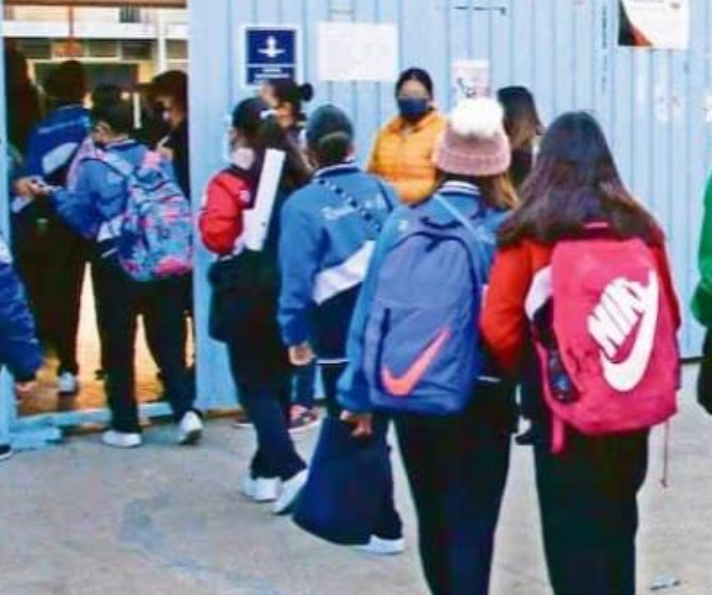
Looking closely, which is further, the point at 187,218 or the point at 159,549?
the point at 187,218

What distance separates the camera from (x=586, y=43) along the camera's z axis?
9505 mm

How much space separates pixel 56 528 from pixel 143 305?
167 centimetres

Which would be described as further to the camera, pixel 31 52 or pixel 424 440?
pixel 31 52

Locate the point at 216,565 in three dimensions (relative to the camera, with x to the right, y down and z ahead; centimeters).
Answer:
(-52, 100, 629)

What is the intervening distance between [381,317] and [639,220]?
781 millimetres

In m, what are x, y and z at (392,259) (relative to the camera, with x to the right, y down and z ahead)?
(0.10, -0.11, 4.74)

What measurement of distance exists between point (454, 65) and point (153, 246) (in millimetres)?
2115

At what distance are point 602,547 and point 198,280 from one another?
4335 mm

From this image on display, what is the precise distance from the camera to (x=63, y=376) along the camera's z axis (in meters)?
9.57

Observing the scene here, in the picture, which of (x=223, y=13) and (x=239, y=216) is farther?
(x=223, y=13)

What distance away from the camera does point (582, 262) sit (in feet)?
14.5

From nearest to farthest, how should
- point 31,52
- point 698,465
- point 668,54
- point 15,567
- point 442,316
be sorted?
point 442,316, point 15,567, point 698,465, point 668,54, point 31,52

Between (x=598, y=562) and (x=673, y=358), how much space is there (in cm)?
61

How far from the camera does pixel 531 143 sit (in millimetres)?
7677

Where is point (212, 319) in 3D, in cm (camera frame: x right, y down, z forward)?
(-61, 9, 712)

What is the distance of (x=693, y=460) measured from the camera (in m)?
7.89

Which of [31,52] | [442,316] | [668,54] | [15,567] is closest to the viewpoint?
[442,316]

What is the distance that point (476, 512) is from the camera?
15.7 feet

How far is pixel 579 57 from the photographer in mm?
9495

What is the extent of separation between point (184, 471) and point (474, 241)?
11.3 ft

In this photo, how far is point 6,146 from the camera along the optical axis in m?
8.22

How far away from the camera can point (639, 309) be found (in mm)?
4470
